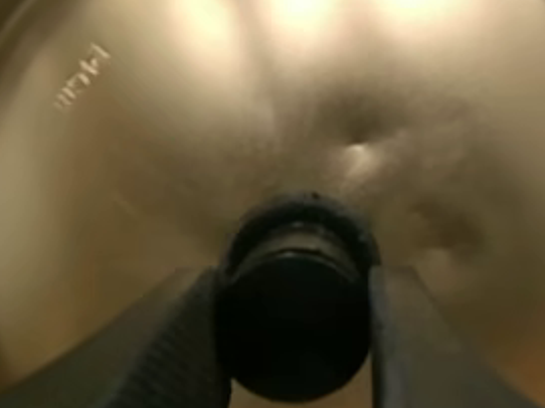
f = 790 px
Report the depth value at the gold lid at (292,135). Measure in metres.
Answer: 0.158 m
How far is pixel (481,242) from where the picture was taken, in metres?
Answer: 0.158 m
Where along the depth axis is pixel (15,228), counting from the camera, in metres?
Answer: 0.169 m
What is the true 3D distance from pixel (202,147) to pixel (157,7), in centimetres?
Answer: 3.0 cm
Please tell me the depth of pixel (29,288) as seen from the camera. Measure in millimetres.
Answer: 171 mm
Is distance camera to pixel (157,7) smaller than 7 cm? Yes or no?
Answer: no
